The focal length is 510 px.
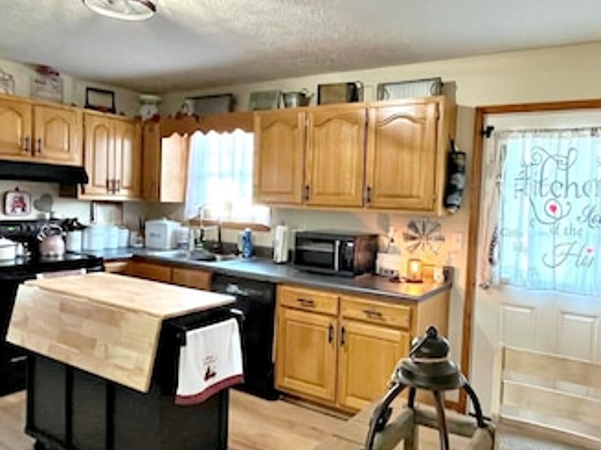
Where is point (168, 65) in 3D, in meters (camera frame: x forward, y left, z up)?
(4.12, 1.03, 1.27)

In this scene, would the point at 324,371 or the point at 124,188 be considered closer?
the point at 324,371

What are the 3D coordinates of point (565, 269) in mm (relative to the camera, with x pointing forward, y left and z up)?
(3056, -1669, -279)

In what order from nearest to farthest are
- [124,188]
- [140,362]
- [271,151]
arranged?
[140,362] → [271,151] → [124,188]

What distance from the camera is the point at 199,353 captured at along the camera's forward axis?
2366 mm

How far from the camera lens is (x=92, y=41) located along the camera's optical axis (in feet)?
11.6

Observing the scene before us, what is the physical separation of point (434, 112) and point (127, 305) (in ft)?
7.31

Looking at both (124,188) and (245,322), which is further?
(124,188)

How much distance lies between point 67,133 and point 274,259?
202 centimetres

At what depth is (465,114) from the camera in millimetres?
3466

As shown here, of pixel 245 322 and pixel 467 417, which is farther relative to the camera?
pixel 245 322

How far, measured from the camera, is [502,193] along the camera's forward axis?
10.8 ft

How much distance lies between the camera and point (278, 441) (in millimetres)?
3106

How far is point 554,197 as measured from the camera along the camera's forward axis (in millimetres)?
3090

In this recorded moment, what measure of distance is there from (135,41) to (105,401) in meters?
2.28

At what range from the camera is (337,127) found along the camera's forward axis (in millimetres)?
3764

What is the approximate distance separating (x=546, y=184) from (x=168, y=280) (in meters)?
2.96

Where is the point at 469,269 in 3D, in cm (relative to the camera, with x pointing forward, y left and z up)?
(346, -120, -31)

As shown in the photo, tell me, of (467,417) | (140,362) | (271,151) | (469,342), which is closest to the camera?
(467,417)

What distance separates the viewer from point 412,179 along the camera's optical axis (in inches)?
135

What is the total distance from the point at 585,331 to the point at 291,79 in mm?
2948

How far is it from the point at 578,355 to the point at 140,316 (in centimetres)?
261

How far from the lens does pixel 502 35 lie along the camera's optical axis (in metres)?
2.97
